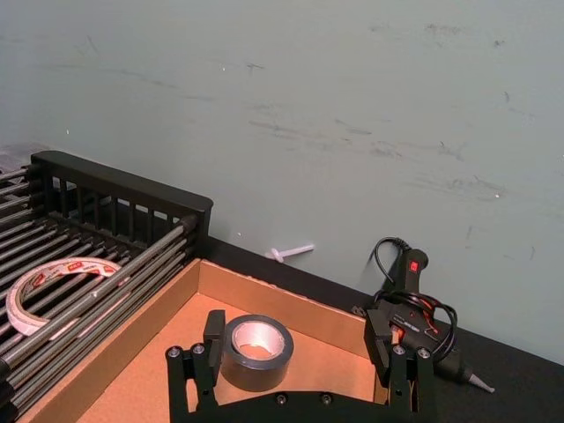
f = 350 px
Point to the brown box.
292,308
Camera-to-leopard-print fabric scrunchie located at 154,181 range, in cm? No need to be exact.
No leopard-print fabric scrunchie in view, so I can't say.
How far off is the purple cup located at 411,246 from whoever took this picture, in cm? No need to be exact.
The camera can't see the purple cup from here.
